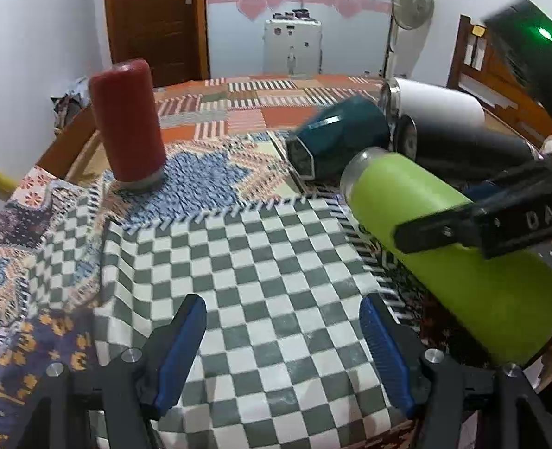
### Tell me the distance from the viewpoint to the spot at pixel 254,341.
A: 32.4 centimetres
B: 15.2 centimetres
B: 15.2 centimetres

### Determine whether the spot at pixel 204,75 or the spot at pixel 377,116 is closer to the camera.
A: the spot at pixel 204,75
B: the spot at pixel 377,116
B: the spot at pixel 377,116

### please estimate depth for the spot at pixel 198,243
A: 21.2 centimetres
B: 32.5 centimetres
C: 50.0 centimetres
A: 21.2 centimetres

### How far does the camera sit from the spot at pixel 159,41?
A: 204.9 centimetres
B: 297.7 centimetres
A: 204.9 centimetres

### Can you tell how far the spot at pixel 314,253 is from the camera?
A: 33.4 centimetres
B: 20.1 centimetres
B: 20.1 centimetres

